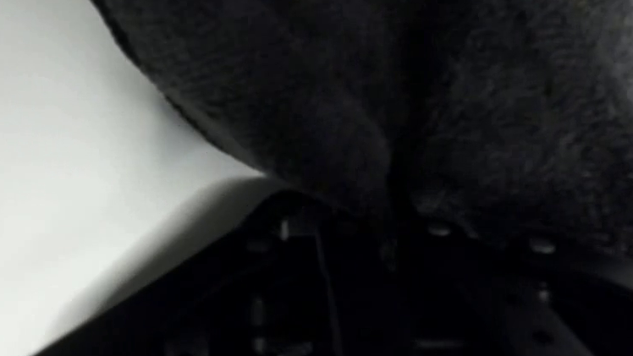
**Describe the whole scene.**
A dark grey or black cloth with a fuzzy texture fills much of the view, with a smooth white or pale grey surface on the left. Along the bottom is a very dark, hard-looking shape with a few small shiny spots, probably part of the gripper, and it casts a soft shadow on the pale surface. The picture is dim and blurry, so little else can be made out.

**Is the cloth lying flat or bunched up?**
Bunched up

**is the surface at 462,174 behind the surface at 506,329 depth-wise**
Yes.

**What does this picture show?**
A close-up of dark, fuzzy cloth against a pale surface, with the dark shape of what looks like the gripper along the bottom.

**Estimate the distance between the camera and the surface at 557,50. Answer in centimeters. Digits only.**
14.7

